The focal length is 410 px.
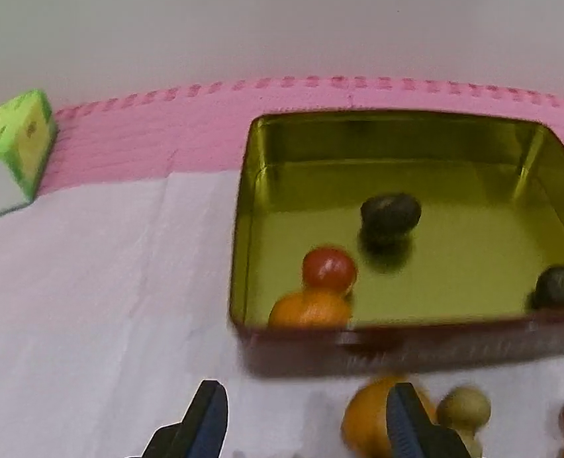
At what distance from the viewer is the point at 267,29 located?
1.282ft

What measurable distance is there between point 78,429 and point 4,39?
1.495 feet

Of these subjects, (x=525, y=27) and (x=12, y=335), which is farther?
(x=525, y=27)

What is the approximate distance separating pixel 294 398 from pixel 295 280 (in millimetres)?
75

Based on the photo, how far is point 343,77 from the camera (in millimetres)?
421

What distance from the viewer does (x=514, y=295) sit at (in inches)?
8.92

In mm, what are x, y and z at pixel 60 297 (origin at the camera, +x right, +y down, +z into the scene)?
(-155, 43, 252)

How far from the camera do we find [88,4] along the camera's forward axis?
1.189ft

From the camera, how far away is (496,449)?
16.3 centimetres

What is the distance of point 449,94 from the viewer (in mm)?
395

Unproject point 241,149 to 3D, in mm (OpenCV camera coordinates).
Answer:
(-34, -68, 345)

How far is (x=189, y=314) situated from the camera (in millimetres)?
235

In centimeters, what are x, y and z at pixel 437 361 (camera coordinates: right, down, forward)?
(7.9, 6.6, 18.9)

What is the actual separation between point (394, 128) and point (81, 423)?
289 mm

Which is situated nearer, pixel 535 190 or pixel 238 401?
pixel 238 401

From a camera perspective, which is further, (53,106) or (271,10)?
(53,106)

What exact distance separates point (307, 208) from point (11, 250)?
24.8 cm

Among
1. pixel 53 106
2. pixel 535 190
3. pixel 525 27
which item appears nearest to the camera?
pixel 535 190

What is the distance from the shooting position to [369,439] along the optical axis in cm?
15.4

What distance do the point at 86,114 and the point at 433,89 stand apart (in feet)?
1.268

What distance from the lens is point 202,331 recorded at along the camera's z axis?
0.744 ft

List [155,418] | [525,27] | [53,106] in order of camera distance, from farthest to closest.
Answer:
[53,106] → [525,27] → [155,418]

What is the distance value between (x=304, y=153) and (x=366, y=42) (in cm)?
17.3
